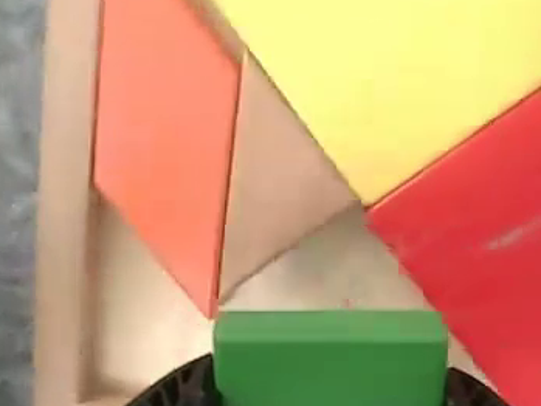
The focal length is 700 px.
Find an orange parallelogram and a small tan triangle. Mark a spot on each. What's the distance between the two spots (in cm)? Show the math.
Orange parallelogram: at (169, 135), depth ≈ 13.3 cm
Small tan triangle: at (276, 197), depth ≈ 13.6 cm
Offset in the image plane ≈ 2.3 cm
Depth offset = 13.6 - 13.3 = 0.3 cm
Straight-line distance = sqrt(offset in the image plane^2 + depth offset^2) = sqrt(2.3^2 + 0.3^2) = 2.3 cm
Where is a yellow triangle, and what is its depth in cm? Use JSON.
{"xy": [406, 42], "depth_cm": 12.6}
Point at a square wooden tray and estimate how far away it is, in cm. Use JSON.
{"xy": [67, 214], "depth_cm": 14.0}
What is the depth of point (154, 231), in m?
0.138
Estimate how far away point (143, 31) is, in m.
0.128
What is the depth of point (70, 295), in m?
0.144
